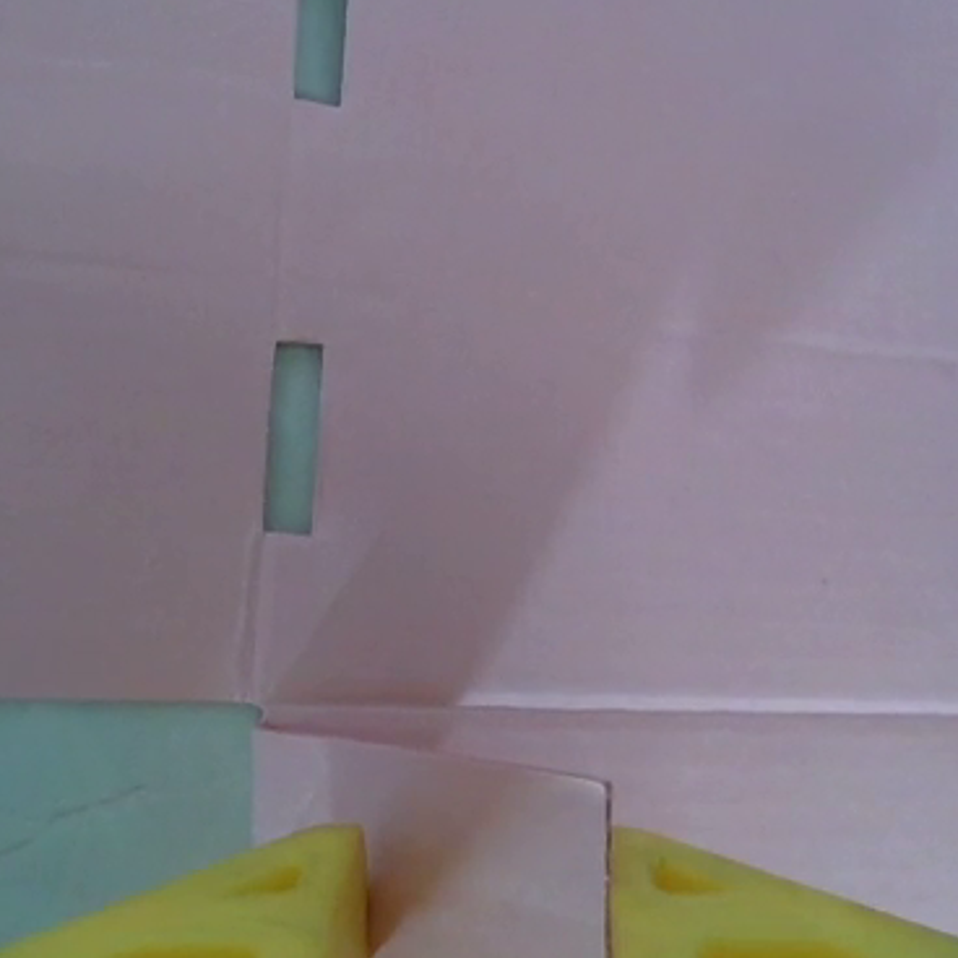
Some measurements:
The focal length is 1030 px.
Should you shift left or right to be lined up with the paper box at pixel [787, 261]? right
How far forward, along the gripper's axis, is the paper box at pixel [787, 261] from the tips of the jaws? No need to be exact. approx. 0.05 meters
